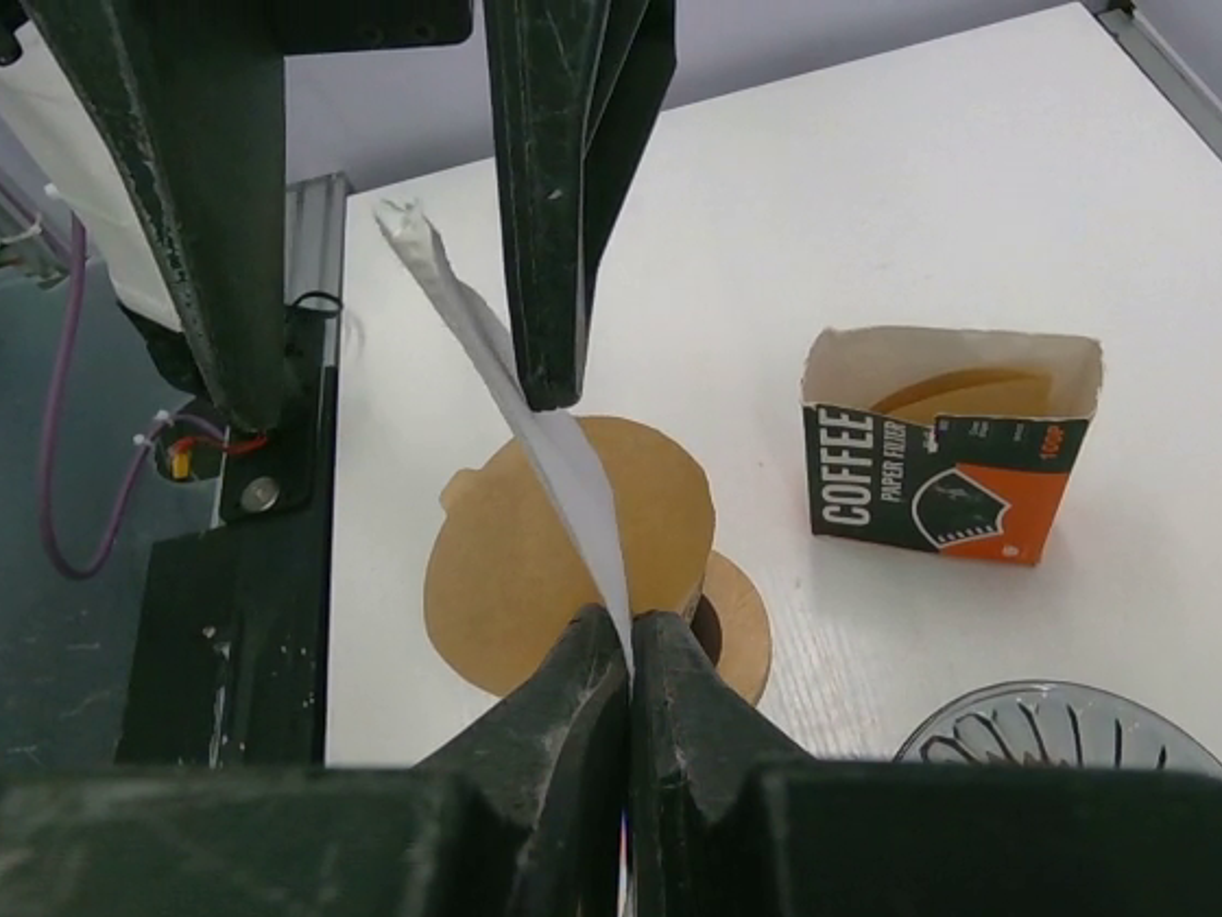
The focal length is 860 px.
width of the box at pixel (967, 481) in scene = 13 centimetres
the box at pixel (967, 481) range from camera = 44 centimetres
